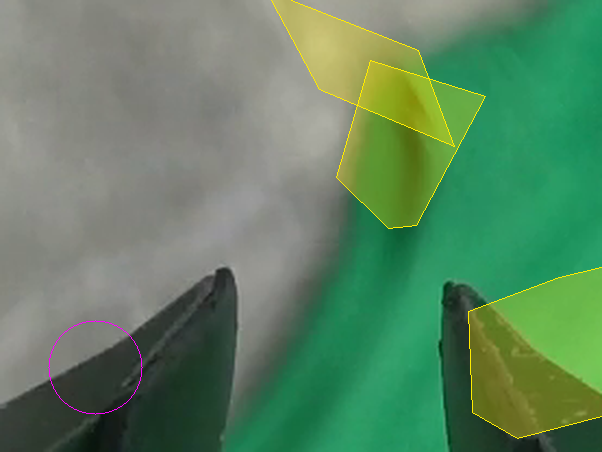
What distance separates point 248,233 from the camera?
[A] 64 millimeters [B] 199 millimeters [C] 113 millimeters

B

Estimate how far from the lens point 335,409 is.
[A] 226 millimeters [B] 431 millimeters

A

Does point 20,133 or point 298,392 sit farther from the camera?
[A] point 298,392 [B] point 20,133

A

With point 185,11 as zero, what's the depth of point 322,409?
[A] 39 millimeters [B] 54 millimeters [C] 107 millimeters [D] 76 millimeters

B

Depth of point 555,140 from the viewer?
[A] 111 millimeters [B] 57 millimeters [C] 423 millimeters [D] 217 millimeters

D

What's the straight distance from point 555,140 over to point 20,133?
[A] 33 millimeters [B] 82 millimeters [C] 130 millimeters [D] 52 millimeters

C

